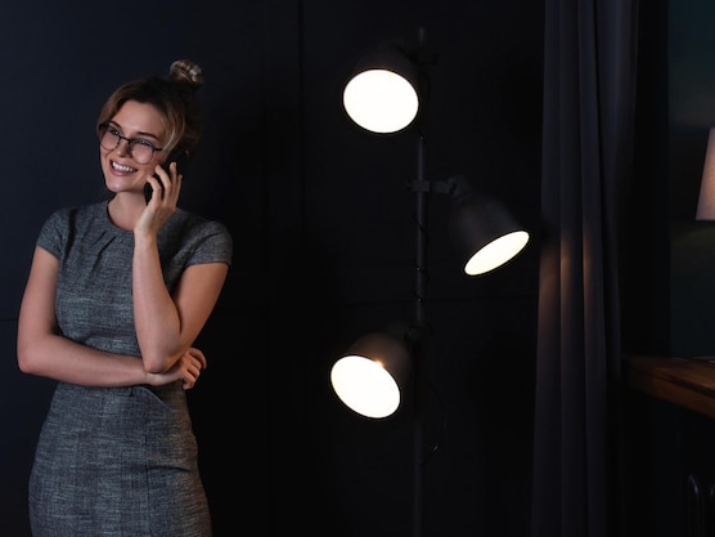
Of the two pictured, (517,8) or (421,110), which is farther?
(517,8)

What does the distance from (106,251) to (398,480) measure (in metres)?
1.18

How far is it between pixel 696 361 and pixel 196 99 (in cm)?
144

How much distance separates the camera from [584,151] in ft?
6.38

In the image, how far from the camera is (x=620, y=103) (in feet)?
6.52

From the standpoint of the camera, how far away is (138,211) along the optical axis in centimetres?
182

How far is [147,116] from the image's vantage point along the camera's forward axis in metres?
1.73

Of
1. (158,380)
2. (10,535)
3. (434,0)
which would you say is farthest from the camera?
(434,0)

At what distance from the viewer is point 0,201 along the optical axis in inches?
80.8

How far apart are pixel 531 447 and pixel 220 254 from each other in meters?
1.34

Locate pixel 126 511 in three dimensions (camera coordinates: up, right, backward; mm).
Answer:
(-491, -466, -1643)

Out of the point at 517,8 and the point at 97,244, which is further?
the point at 517,8

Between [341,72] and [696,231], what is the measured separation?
42.7 inches

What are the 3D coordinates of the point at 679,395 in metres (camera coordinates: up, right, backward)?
(-0.29, 0.74, -1.88)

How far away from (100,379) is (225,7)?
1131mm

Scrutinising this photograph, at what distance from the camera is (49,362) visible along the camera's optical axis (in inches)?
65.9

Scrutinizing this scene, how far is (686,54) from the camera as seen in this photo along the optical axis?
223cm

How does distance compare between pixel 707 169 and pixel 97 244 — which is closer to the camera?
pixel 97 244

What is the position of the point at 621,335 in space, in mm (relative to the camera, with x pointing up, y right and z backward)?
(-181, 716, -2221)

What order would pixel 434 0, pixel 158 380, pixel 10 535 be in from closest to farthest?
pixel 158 380
pixel 10 535
pixel 434 0

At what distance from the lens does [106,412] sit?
168 centimetres

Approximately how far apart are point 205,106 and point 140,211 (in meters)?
0.54

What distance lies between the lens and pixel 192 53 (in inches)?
87.4
